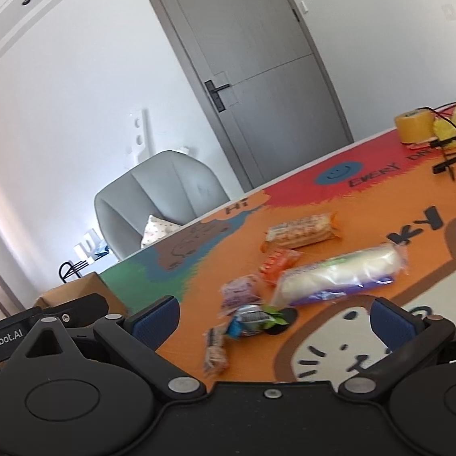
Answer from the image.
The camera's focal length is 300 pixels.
Before the grasp: does the long white roll fit within a 70 millimetres grip aperture? (yes/no)

Yes

Give an estimate of the distance between the orange packet at x=278, y=261 and the long white roll at x=340, y=273.

I get 94 millimetres.

As seen in the photo, which lies farther from the camera: the purple packet at x=238, y=293 or the long white roll?

The purple packet lies farther out.

Let me know the depth of the orange packet at x=278, y=261.

The camera is 342 millimetres from the orange packet at x=278, y=261.

How far away does the blue-green packet at x=254, y=317 sit from the point where this was shot?

Somewhere near 270 millimetres.

